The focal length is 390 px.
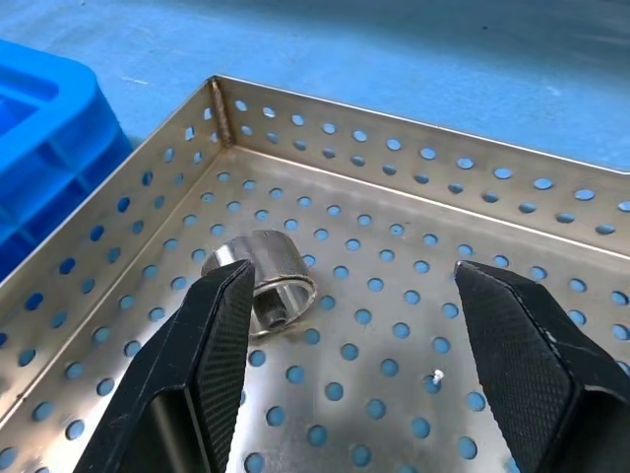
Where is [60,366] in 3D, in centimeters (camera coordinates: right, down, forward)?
(-8.9, 4.6, 13.8)

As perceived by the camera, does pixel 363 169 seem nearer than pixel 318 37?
Yes

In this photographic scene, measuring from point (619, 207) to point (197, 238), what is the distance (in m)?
0.17

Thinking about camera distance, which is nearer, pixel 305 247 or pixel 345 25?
pixel 305 247

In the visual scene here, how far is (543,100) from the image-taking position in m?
0.22

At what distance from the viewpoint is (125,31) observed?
0.905 feet

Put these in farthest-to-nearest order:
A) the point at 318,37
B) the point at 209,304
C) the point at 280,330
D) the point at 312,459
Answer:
the point at 318,37 > the point at 280,330 > the point at 312,459 > the point at 209,304

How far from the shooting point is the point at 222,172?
0.625ft

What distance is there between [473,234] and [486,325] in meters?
0.08

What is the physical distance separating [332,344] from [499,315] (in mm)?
70

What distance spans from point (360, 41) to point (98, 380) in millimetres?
242

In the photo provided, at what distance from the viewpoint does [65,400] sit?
130mm

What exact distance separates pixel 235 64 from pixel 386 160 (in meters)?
0.13

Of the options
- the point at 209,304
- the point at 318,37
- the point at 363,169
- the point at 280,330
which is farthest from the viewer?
the point at 318,37

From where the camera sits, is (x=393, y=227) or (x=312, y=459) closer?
(x=312, y=459)

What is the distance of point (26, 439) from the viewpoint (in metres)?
0.12

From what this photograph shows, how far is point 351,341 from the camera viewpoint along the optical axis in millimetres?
139

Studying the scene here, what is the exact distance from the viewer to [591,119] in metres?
0.20

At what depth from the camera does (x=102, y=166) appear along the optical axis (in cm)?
15.4

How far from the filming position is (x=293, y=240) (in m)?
0.17

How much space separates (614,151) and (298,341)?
0.18 m

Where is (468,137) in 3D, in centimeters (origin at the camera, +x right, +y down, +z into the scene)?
(6.0, -3.8, 14.7)

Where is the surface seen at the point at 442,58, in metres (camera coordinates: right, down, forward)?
(0.084, -0.112, 0.242)
